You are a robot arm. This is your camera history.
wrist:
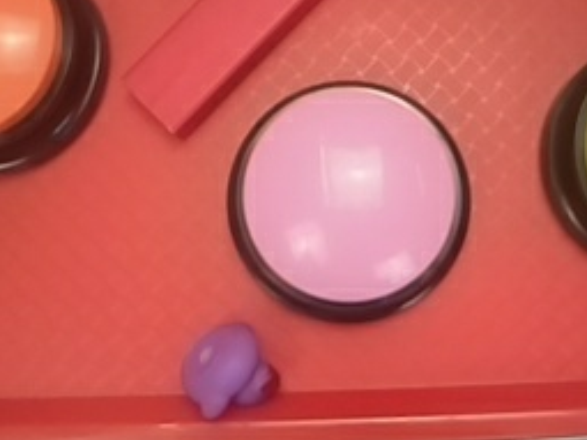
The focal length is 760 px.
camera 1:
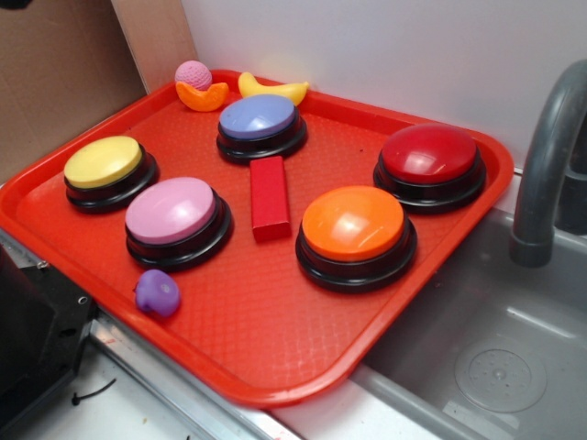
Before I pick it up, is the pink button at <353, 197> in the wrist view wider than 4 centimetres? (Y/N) Y.
